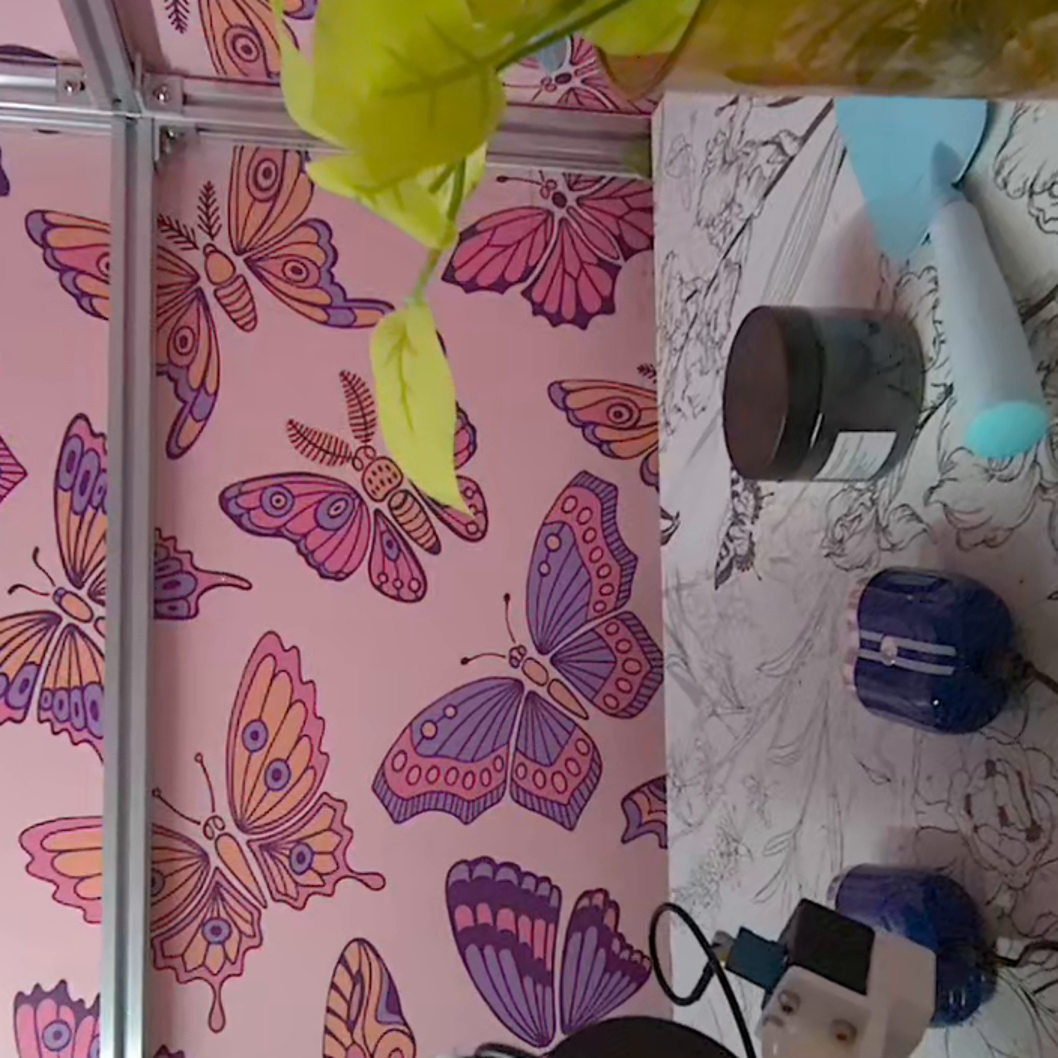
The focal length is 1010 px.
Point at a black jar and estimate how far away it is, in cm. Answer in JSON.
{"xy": [825, 368], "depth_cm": 41.1}
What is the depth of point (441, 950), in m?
0.795
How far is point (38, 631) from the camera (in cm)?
76.2
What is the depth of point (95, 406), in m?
0.776
